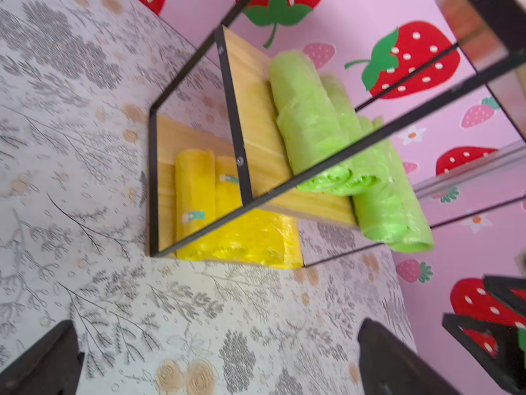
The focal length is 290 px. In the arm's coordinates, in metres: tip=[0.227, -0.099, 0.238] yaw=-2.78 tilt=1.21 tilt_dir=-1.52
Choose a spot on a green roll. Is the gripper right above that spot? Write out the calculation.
Green roll: pixel (313, 136)
Where the gripper would land: (48, 370)
Gap right in the image: about 0.115 m
Gap up in the image: about 0.155 m
Image right, in the arm's axes = (cos(yaw), sin(yaw)) = (cos(-2.78), sin(-2.78)) = (-0.935, -0.354)
Image up, in the arm's axes = (-sin(yaw), cos(yaw)) = (0.354, -0.935)
Move = gap right * image right + gap up * image up = 0.115 * (-0.935, -0.354) + 0.155 * (0.354, -0.935) = (-0.053, -0.186) m
New position = tip + move = (0.227, -0.099) + (-0.053, -0.186) = (0.174, -0.285) m
Distance to move = sqrt((-0.053)^2 + (-0.186)^2) = 0.193 m
Lined up (within 0.02 m)? 0.193 >= 0.02, so no
